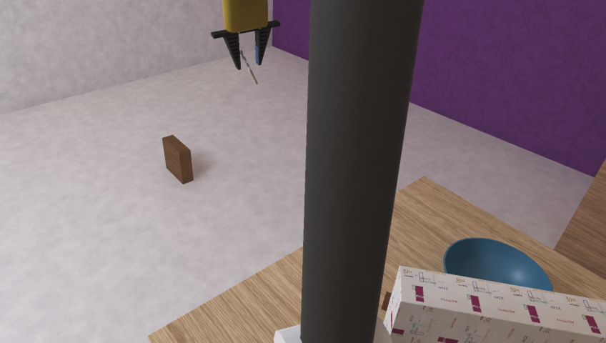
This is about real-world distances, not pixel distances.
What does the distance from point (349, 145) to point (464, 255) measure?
619mm

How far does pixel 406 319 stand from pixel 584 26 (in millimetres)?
2570

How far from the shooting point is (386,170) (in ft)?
1.06

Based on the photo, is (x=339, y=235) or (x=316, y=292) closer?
(x=339, y=235)

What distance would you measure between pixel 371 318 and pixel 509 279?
1.714ft

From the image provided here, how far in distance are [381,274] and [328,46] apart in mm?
216

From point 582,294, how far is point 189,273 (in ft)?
4.73

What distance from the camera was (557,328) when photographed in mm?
495

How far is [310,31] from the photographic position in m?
0.29

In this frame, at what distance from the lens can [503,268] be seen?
815mm

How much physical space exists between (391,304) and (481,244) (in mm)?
340

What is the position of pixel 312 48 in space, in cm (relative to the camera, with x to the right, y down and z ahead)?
(0.7, -8.7, 29.7)

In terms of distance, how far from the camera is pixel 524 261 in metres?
0.79

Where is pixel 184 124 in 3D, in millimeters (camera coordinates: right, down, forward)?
(-806, -317, 2840)

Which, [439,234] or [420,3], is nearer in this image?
[420,3]

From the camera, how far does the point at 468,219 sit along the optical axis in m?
0.97

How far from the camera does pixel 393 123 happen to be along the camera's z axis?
30.5 cm

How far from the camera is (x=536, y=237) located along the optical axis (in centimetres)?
213.5

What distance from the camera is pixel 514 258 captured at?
2.644 ft

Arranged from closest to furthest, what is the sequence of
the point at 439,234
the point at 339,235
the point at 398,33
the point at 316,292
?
the point at 398,33 < the point at 339,235 < the point at 316,292 < the point at 439,234

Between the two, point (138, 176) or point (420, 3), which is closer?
point (420, 3)

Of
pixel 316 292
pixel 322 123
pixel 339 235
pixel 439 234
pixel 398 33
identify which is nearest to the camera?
pixel 398 33

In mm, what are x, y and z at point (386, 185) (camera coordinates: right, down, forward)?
(66, 11, 331)
